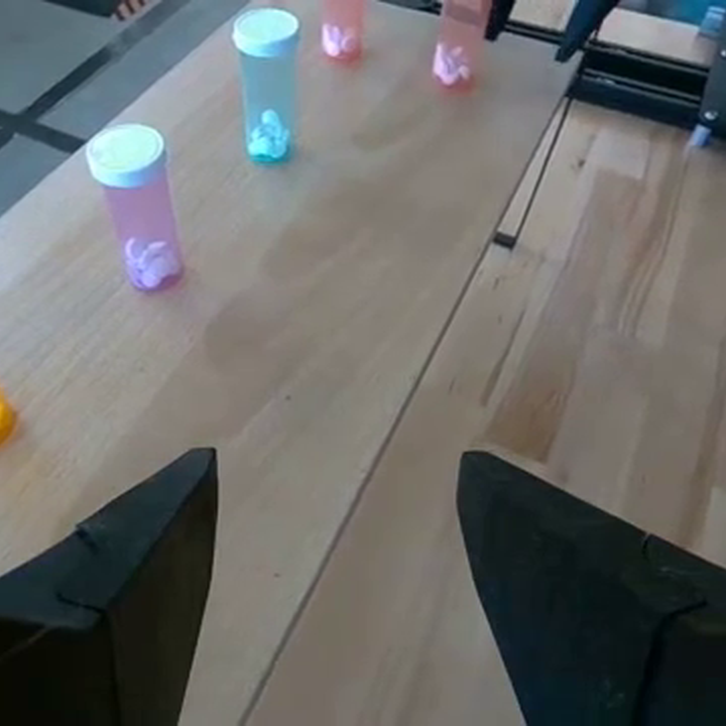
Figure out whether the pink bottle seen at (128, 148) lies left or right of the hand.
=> I'd say left.
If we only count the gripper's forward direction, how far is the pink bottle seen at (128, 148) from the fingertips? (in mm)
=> 136 mm along the approach axis.
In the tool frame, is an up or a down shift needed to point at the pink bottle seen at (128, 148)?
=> Move the gripper up.
